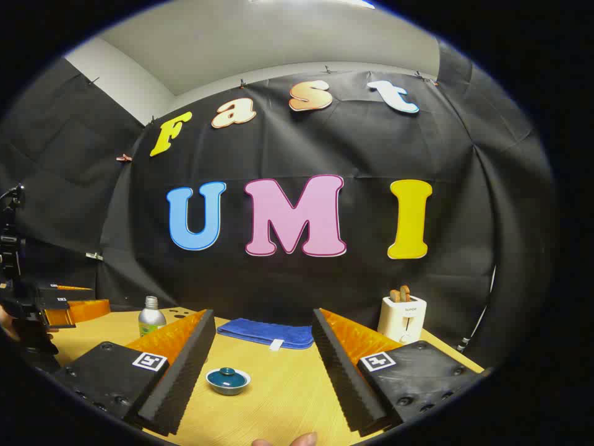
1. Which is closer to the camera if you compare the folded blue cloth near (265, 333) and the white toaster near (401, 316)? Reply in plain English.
Closer: the white toaster
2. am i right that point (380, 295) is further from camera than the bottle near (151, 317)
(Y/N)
Y
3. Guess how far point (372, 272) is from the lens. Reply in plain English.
It's 63.5 centimetres away.
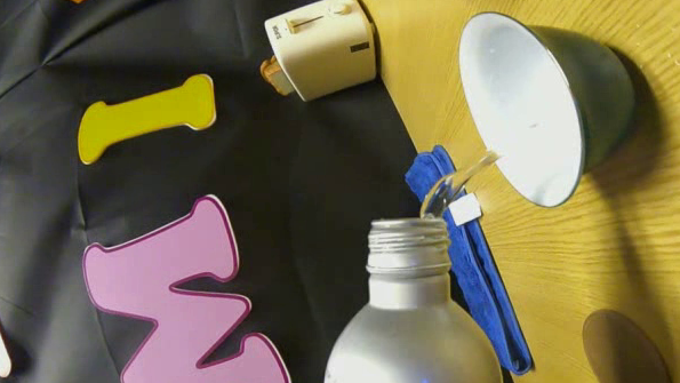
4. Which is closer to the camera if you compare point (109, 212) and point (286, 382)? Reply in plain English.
Closer: point (286, 382)
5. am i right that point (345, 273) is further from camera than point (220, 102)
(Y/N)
N
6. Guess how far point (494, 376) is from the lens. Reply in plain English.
It's 8.4 centimetres away.
